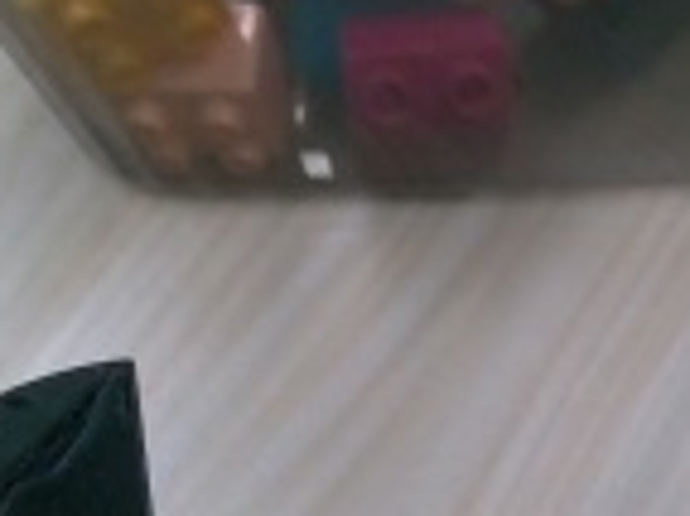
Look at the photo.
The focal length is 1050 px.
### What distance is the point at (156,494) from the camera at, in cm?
That's 21.2 cm.

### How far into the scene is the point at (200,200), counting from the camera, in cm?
I'd estimate 24.5 cm.

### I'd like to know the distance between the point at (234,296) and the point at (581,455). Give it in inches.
That's roughly 3.2 in.

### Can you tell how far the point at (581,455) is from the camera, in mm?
206 mm from the camera.

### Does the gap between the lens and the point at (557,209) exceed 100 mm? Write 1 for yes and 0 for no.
1

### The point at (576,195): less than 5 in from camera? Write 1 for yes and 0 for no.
0

